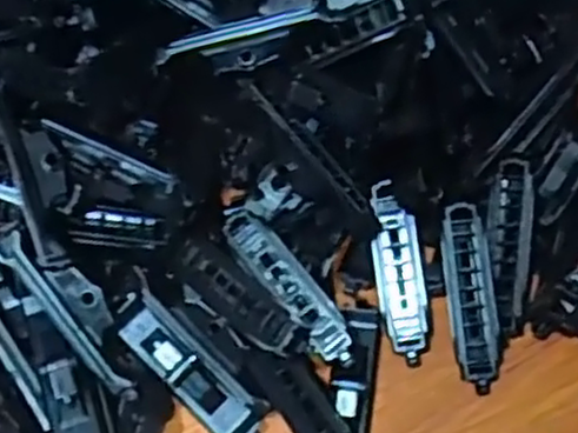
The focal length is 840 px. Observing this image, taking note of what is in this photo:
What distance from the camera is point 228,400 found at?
0.345m

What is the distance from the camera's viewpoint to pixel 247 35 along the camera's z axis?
1.146 feet

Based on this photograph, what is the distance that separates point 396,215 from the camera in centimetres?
36.6

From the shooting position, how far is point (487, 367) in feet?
1.132

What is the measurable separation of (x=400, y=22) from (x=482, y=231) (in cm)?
9.6

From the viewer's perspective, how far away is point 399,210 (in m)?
0.366

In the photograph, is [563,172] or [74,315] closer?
[74,315]

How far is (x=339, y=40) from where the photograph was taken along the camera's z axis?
35.7 cm

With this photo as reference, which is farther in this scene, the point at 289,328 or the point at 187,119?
the point at 187,119

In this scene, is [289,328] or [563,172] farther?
[563,172]

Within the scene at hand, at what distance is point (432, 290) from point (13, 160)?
0.180m

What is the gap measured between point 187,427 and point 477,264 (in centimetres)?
14.0

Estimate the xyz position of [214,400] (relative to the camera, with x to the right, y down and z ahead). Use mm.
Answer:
(-30, 75, 345)

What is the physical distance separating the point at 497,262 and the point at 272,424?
0.118 metres

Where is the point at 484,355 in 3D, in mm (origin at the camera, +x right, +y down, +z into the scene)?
(82, 59, 349)

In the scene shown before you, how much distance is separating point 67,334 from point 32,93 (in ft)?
0.343

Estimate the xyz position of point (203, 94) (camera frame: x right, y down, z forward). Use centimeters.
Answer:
(-3.7, -5.3, 36.5)

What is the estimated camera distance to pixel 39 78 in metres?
0.361

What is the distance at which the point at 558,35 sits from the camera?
383mm

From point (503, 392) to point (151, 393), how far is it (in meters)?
0.145

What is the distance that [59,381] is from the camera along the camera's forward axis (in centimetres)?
32.0
